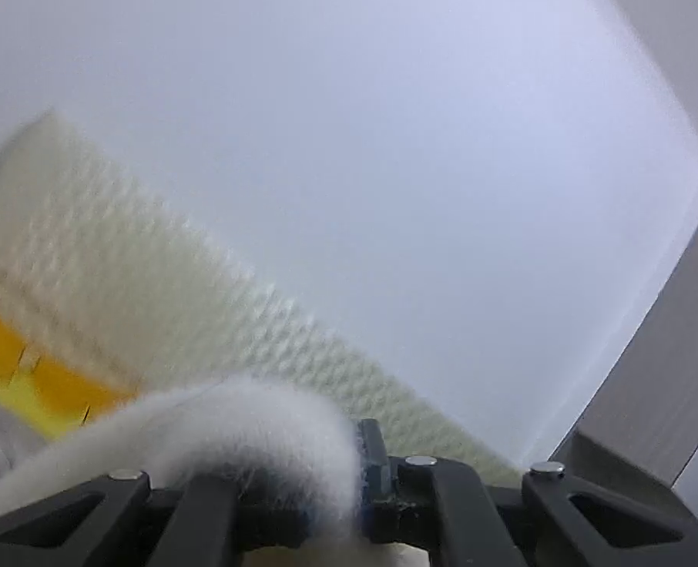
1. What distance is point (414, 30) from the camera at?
1.52 metres.
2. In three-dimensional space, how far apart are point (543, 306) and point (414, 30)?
0.95 metres.
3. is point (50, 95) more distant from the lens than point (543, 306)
No.
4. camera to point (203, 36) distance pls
1.33 metres.
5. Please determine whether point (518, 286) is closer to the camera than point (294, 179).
No.
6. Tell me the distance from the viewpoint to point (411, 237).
1.60 metres.
